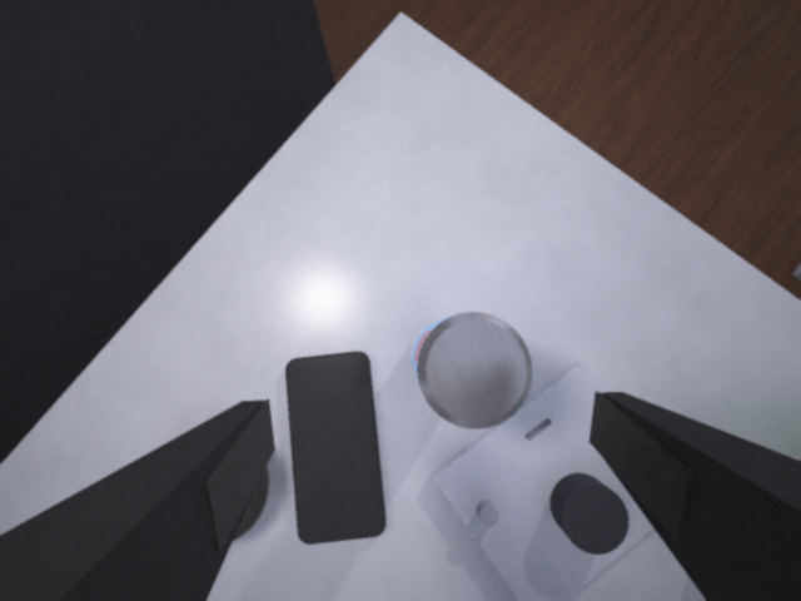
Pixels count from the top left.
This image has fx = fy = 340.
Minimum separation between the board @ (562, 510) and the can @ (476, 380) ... 1.8 inches
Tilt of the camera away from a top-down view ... 6°
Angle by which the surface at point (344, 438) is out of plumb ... 90°
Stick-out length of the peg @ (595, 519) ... 0.8 inches
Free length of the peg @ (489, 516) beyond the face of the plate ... 0.4 inches
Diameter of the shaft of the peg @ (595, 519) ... 1.8 inches
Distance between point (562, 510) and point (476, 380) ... 6.6 inches
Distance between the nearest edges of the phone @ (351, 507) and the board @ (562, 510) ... 1.6 inches
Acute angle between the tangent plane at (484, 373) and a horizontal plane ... 0°
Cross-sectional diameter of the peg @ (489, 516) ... 0.6 inches
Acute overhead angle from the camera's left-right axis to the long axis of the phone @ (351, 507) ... 84°
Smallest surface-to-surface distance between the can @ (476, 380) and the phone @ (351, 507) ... 1.4 inches
